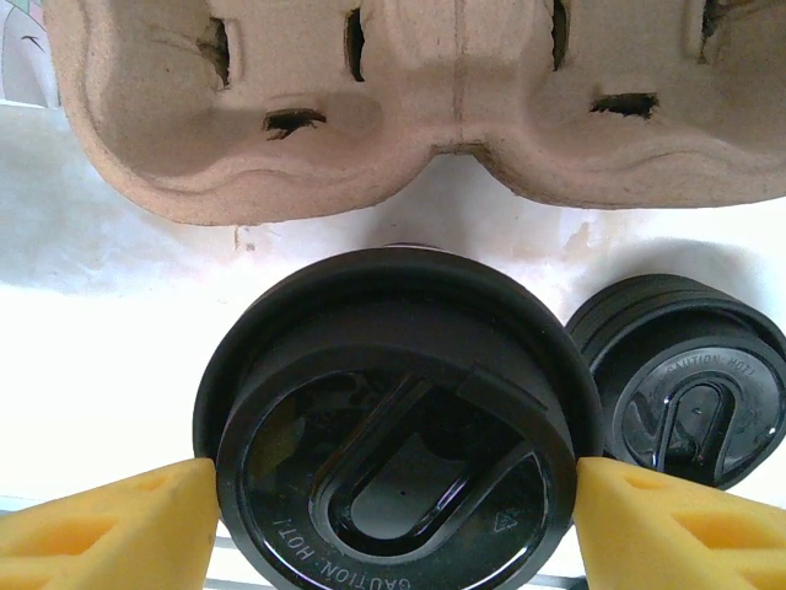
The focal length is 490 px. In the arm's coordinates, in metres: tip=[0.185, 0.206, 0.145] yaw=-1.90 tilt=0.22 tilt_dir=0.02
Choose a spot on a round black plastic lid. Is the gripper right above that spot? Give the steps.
Round black plastic lid: at (685, 361)
Where the gripper would land: (396, 482)
Error right in the picture ≈ 0.101 m
Error up in the picture ≈ -0.008 m, after correcting for the viewing angle (in raw pixels, the point is above the landing spot)
Picture right, in the arm's axes = (cos(yaw), sin(yaw)) = (cos(-1.90), sin(-1.90)) = (-0.323, -0.946)
Picture up, in the arm's axes = (-sin(yaw), cos(yaw)) = (0.946, -0.323)
Move = error right * picture right + error up * picture up = 0.101 * (-0.323, -0.946) + (-0.008) * (0.946, -0.323) = (-0.040, -0.093) m
Goal = tip + move = (0.185, 0.206) + (-0.040, -0.093) = (0.145, 0.113) m
Length of the move = sqrt((-0.040)^2 + (-0.093)^2) = 0.101 m
Lined up (within 0.02 m)? 0.101 >= 0.02, so no
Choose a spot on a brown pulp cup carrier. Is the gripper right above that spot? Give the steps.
Brown pulp cup carrier: at (222, 111)
Where the gripper would land: (396, 482)
Error right in the picture ≈ -0.066 m
Error up in the picture ≈ 0.080 m
Picture right, in the arm's axes = (cos(yaw), sin(yaw)) = (cos(-1.90), sin(-1.90)) = (-0.323, -0.946)
Picture up, in the arm's axes = (-sin(yaw), cos(yaw)) = (0.946, -0.323)
Move = error right * picture right + error up * picture up = -0.066 * (-0.323, -0.946) + 0.080 * (0.946, -0.323) = (0.097, 0.037) m
Goal = tip + move = (0.185, 0.206) + (0.097, 0.037) = (0.282, 0.243) m
Length of the move = sqrt(0.097^2 + 0.037^2) = 0.104 m
Lined up (within 0.02 m)? 0.104 >= 0.02, so no
